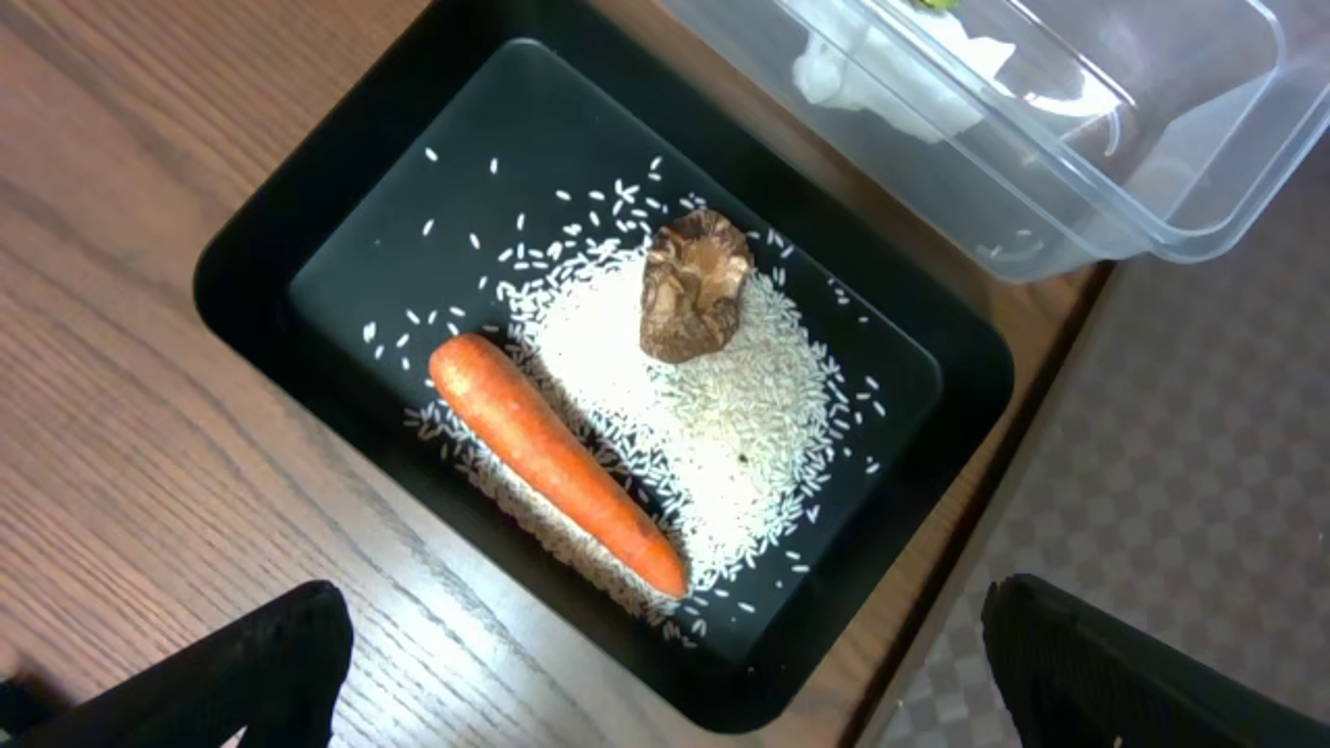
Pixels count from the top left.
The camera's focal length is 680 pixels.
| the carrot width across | 24 mm |
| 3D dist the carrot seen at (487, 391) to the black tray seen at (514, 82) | 142 mm |
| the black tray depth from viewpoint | 296 mm |
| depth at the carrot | 253 mm |
